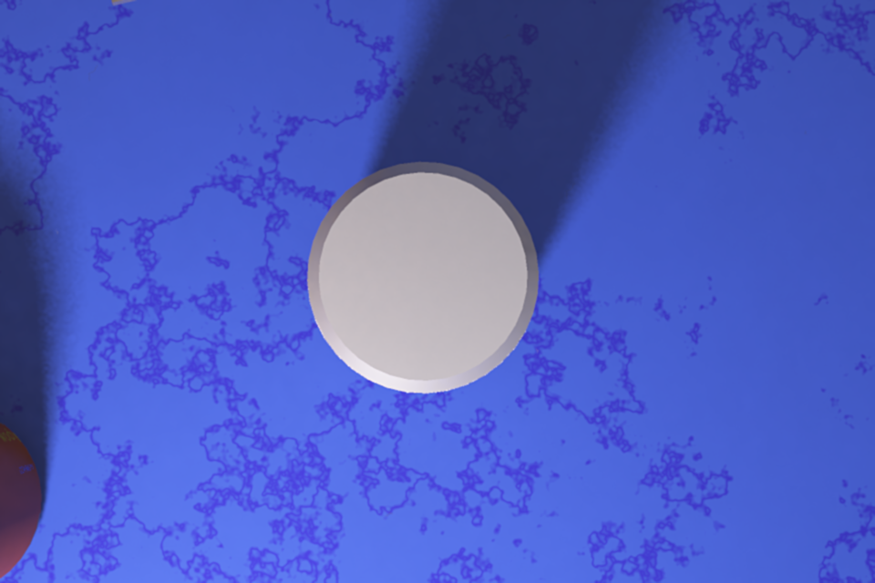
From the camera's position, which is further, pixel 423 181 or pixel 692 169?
pixel 692 169

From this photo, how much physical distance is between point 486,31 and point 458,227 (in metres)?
0.144

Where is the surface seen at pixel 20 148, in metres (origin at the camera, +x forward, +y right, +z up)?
(0.487, -0.170, 0.059)

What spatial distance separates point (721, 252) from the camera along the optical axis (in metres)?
0.489

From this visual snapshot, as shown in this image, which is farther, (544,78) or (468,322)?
(544,78)

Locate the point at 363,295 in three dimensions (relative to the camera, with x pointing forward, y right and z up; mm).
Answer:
(376, -23, -1)

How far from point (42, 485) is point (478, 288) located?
217mm

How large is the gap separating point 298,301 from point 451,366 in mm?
127

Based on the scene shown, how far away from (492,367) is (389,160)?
139mm

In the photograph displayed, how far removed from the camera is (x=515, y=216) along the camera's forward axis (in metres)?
0.380

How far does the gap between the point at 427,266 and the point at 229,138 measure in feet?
0.489

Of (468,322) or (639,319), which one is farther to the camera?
(639,319)

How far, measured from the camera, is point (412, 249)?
14.84 inches

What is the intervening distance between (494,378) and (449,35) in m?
0.142

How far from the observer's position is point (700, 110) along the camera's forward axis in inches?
19.32

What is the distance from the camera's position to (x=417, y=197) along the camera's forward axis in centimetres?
37.7

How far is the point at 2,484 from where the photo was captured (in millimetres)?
436

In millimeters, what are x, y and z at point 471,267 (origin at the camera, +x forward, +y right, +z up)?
(377, 11, 8)

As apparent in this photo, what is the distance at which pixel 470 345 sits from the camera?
1.233ft

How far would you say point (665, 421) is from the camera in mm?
486

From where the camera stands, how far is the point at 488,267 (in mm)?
377
